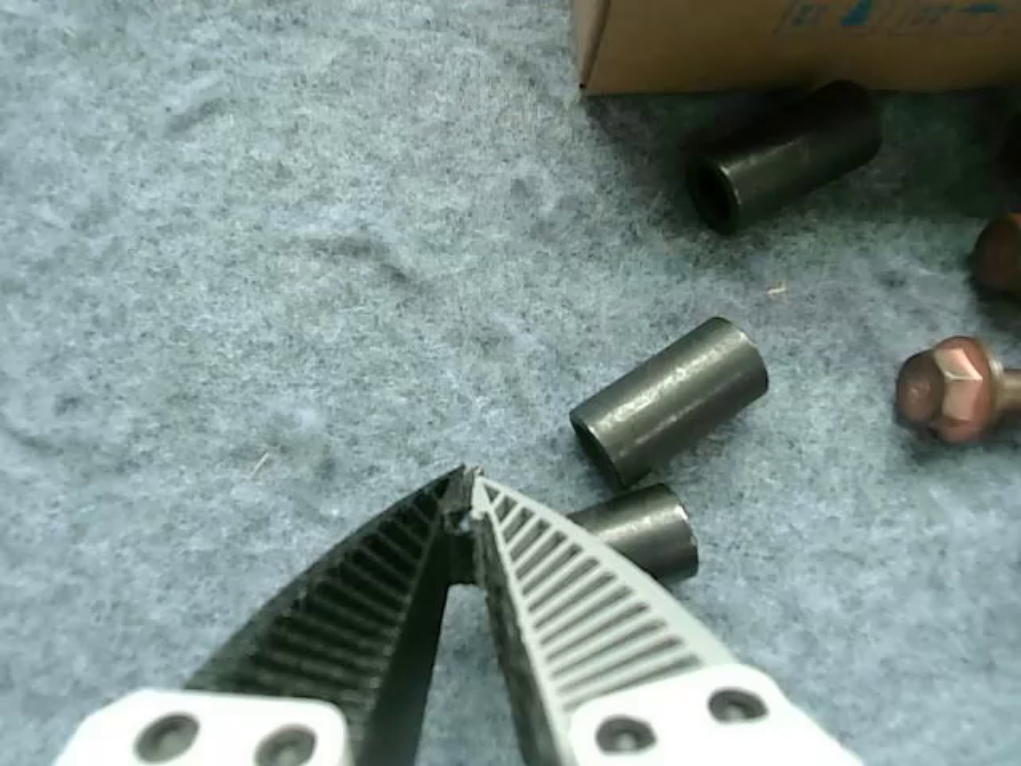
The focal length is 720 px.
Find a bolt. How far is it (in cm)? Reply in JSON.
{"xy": [954, 390], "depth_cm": 13.1}
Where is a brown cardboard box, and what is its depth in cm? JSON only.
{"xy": [646, 47], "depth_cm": 14.1}
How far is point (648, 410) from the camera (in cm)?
13.0
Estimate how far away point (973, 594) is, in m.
0.141
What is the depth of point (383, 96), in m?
0.153
